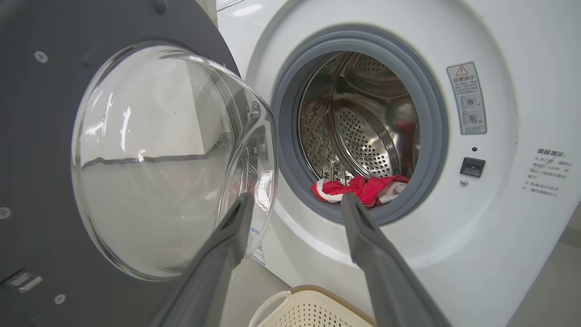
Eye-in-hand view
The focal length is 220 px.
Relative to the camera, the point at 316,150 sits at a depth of 75.9 cm.
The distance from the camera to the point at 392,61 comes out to 29.0 cm.
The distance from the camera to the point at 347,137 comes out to 81.2 cm.
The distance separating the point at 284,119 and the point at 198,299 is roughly 46.9 cm.
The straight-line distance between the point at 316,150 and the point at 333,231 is 35.2 cm.
